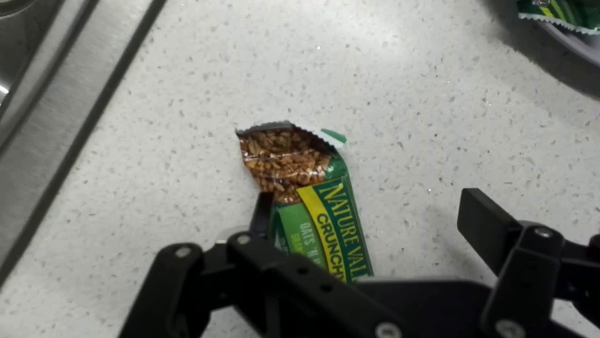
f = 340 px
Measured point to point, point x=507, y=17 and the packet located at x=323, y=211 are 0.143 m apart.
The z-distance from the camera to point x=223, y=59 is 0.183 m.
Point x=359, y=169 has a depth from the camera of 0.187 m.
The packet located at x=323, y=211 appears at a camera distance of 0.165 m.
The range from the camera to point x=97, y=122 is 0.184 m.
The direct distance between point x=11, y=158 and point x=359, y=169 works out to 0.187 m.
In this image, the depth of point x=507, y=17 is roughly 0.183 m.
